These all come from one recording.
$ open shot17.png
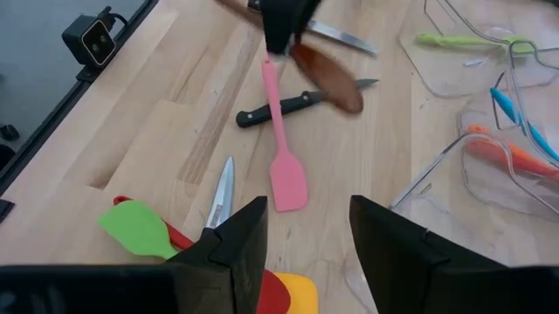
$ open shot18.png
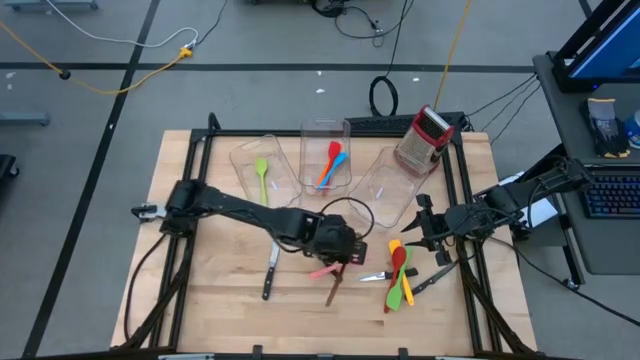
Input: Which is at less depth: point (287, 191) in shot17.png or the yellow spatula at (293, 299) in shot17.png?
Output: The closer one is the yellow spatula at (293, 299) in shot17.png.
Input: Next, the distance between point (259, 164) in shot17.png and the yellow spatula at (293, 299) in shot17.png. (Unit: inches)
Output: Looks like 5.8 inches.
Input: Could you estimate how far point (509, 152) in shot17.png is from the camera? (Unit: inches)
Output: 14.1 inches or so.
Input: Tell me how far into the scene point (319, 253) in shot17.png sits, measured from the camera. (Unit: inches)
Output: Close to 11.3 inches.
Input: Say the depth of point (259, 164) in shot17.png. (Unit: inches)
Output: It's roughly 13.0 inches from the lens.
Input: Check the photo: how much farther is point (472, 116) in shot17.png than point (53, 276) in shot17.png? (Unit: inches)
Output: 14.3 inches.
